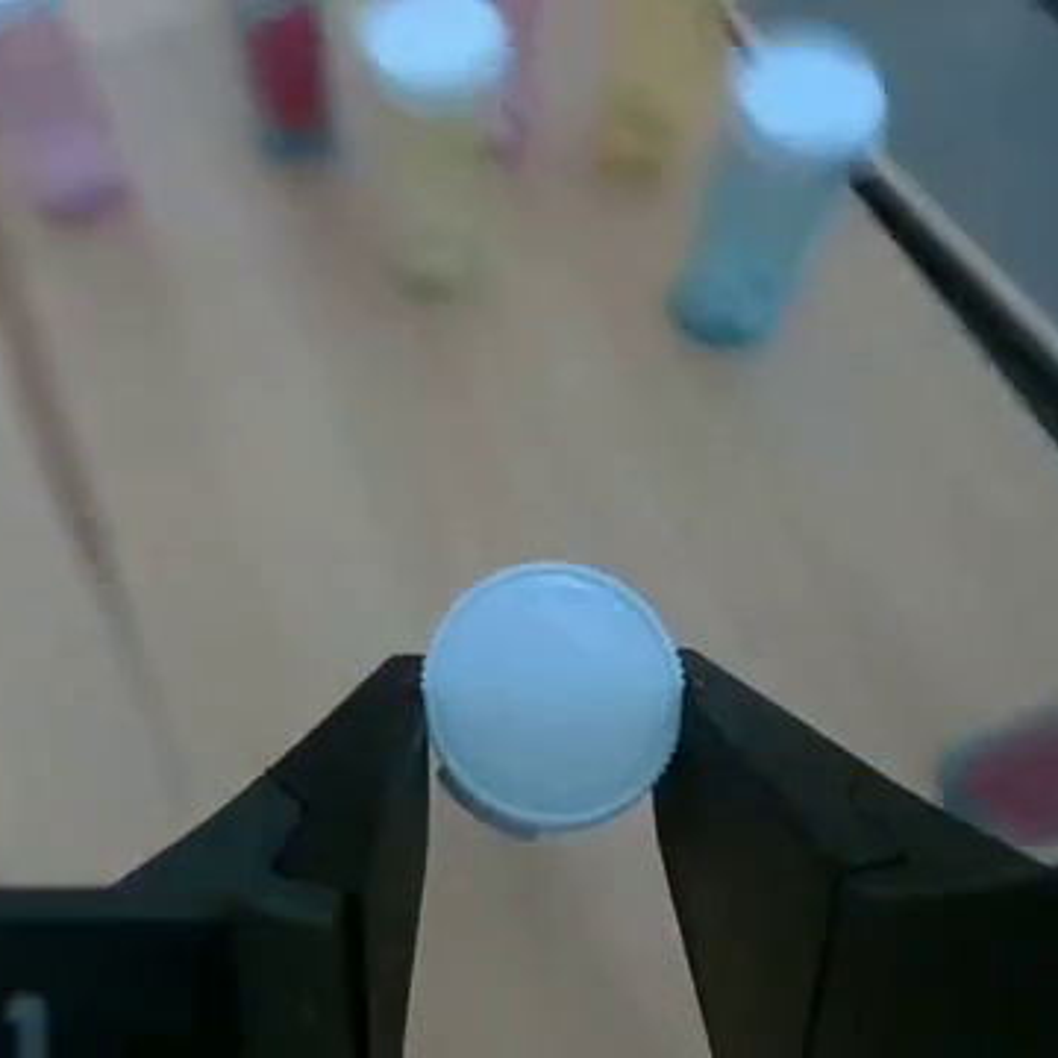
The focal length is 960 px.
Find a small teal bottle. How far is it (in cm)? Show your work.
Location: (800, 133)
Endpoints: (710, 172), (836, 204)
Size in pixels = sqrt((836 - 710)^2 + (204 - 172)^2) = 130 px
True size: about 2.4 cm
Distance = focal length * true size / size in pixels = 960 * 2.4 / 130 = 17.7 cm
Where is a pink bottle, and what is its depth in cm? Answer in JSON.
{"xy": [51, 121], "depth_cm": 21.4}
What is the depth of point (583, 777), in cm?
9.2
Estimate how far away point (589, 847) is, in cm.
17.4
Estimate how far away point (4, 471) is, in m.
0.26
